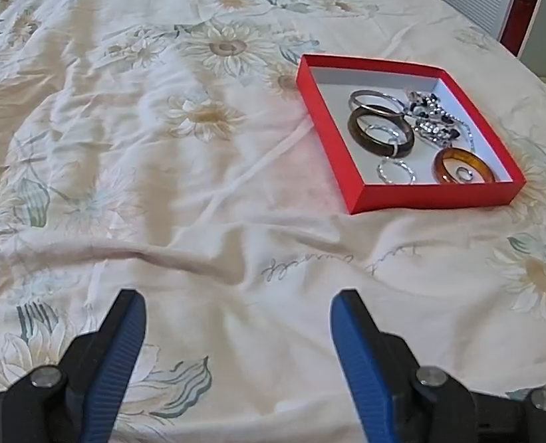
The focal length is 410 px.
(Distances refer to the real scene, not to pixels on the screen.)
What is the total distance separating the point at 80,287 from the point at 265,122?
0.25 m

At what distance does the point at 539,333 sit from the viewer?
251mm

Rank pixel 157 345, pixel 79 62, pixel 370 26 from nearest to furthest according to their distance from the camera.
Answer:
pixel 157 345 → pixel 79 62 → pixel 370 26

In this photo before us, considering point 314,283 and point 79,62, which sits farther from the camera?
point 79,62

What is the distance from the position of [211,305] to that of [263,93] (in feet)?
0.89

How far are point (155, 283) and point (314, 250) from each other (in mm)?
124

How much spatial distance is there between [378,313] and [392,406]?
209 mm

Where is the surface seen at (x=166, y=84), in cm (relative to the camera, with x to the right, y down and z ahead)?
(-12.2, -15.9, 44.2)

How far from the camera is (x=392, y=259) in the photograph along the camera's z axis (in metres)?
0.32

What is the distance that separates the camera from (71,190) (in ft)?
1.08

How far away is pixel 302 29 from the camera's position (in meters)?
0.56

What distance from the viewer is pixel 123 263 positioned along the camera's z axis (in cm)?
28.1

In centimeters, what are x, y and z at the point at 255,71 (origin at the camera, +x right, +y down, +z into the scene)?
(-2.0, -18.3, 47.6)

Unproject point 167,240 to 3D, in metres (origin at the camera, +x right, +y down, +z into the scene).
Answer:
(-0.081, 0.015, 0.309)

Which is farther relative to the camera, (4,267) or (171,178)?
(171,178)

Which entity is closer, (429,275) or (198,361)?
(198,361)

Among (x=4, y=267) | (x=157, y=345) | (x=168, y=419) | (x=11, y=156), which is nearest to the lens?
(x=168, y=419)

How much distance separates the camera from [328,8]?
652 millimetres

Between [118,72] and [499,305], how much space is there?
1.572 ft

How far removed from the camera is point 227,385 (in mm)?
231

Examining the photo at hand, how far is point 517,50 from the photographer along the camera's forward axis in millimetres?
1448

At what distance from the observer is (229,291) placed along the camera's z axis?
0.29 meters

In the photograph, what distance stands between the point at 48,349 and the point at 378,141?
35.0 centimetres
